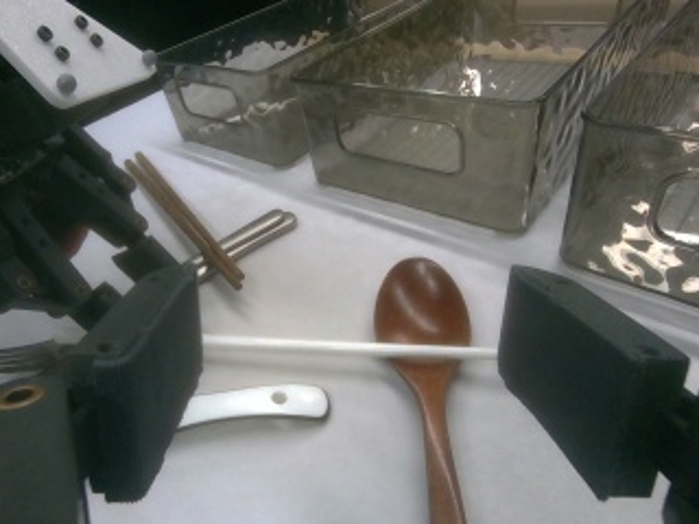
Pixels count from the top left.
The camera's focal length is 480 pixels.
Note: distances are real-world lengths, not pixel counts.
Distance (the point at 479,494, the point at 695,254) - 12.8 centimetres
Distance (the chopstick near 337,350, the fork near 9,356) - 17.1 centimetres
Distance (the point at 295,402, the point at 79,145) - 15.2 centimetres
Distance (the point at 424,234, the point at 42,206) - 19.8 centimetres
